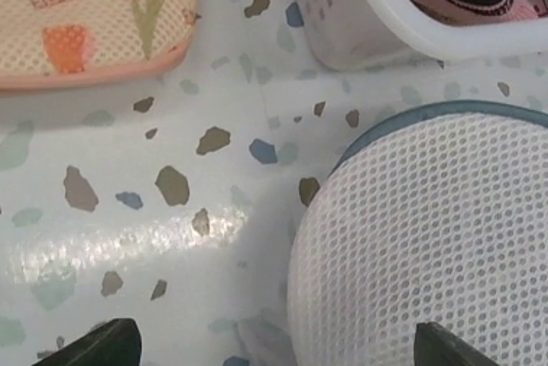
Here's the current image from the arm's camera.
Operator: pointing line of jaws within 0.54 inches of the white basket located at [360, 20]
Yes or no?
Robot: No.
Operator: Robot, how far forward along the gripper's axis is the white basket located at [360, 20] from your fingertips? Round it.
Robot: 15 centimeters.
